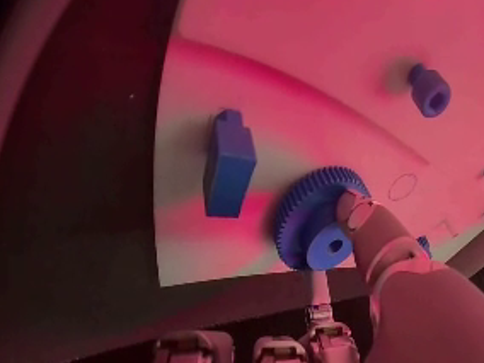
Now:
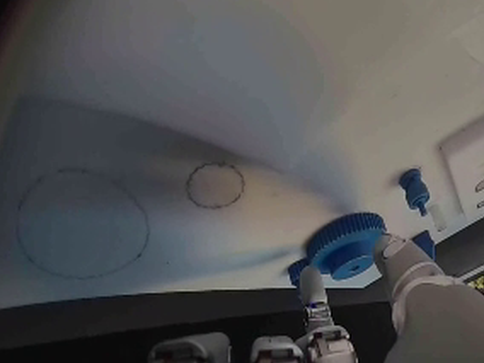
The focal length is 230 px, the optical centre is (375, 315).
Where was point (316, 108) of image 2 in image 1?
[459, 142]
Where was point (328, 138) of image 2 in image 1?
[458, 156]
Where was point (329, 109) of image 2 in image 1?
[463, 142]
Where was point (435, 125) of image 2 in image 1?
out of view
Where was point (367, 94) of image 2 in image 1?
[478, 132]
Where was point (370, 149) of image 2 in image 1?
[474, 157]
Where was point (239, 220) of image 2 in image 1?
[401, 207]
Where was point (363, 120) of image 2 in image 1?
[474, 144]
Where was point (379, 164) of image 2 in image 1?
[476, 165]
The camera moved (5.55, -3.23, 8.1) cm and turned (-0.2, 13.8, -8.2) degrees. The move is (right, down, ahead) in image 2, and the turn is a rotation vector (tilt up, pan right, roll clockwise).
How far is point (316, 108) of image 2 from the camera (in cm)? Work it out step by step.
Match in image 1: (459, 142)
Lens distortion: too large to triangulate
Depth by eye ≈ 6.3 cm
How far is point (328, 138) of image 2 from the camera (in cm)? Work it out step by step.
Match in image 1: (458, 156)
Lens distortion: too large to triangulate
Depth by eye ≈ 7.9 cm
